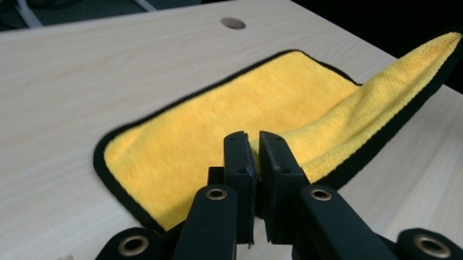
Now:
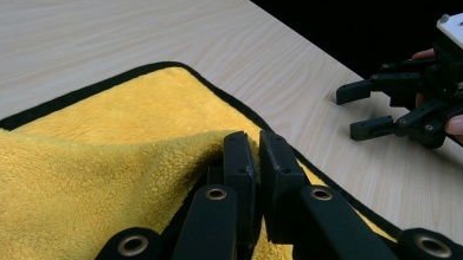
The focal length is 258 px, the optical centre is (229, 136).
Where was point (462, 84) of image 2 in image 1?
out of view
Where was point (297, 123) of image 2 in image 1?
hidden
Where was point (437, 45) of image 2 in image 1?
out of view
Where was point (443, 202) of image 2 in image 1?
out of view
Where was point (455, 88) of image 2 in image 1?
out of view
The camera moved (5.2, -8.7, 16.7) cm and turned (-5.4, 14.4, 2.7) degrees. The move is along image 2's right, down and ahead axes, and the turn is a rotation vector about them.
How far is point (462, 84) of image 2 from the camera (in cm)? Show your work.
In image 1: out of view, so can't triangulate
Depth by eye ≈ 24.9 cm
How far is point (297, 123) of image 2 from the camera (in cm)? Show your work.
In image 1: hidden, so can't triangulate
Depth by eye ≈ 27.2 cm
